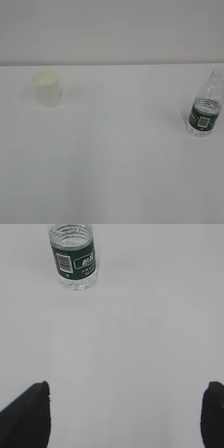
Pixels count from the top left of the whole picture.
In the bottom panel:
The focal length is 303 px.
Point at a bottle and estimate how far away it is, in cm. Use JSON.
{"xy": [72, 244], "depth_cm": 39.6}
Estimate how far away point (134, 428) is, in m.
0.324
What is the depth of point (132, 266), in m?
0.493
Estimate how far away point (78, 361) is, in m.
0.376
